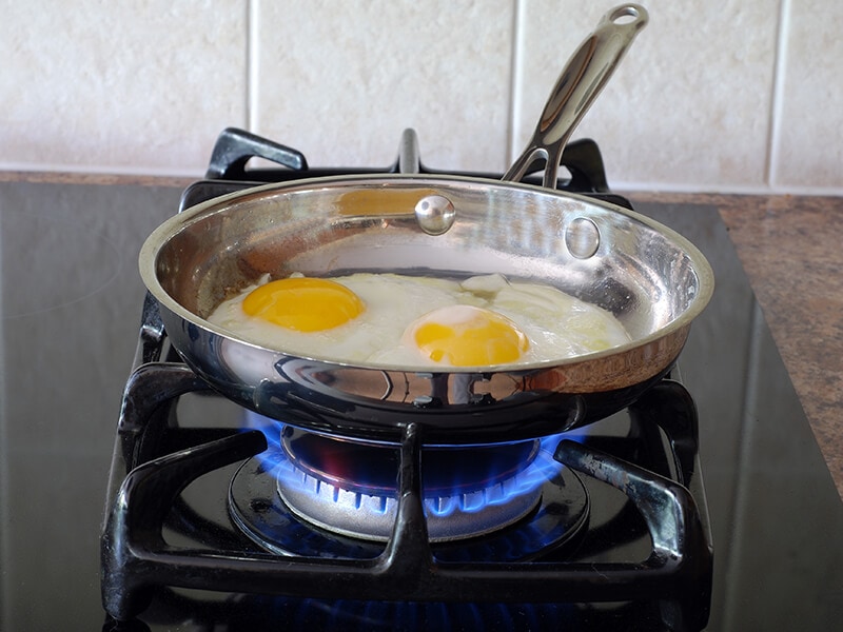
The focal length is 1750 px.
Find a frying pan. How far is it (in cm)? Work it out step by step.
Location: (439, 249)
Edge pixels: (161, 316), (701, 257)
Size in the image = √((701 − 161)² + (316 − 257)²) = 543 px
Physical size ≈ 21.1 cm
Distance from the camera = focal length × physical size / size in the image = 1750 × 21.1 / 543 = 68.0 cm
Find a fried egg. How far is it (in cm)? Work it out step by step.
Location: (416, 320)
Edge pixels: (211, 314), (622, 327)
Size in the image = √((622 − 211)² + (327 − 314)²) = 411 px
Physical size ≈ 15.4 cm
Distance from the camera = focal length × physical size / size in the image = 1750 × 15.4 / 411 = 65.6 cm
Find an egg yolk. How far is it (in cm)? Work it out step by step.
Location: (304, 303)
Edge pixels: (243, 301), (365, 305)
Size in the image = √((365 − 243)² + (305 − 301)²) = 122 px
Physical size ≈ 4.5 cm
Distance from the camera = focal length × physical size / size in the image = 1750 × 4.5 / 122 = 64.5 cm
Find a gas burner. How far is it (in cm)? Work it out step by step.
Location: (365, 498)
Edge pixels: (229, 495), (586, 501)
Size in the image = √((586 − 229)² + (501 − 495)²) = 357 px
Physical size ≈ 12.2 cm
Distance from the camera = focal length × physical size / size in the image = 1750 × 12.2 / 357 = 59.8 cm
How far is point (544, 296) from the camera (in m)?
0.70
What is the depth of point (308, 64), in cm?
93.8
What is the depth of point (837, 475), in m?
0.66
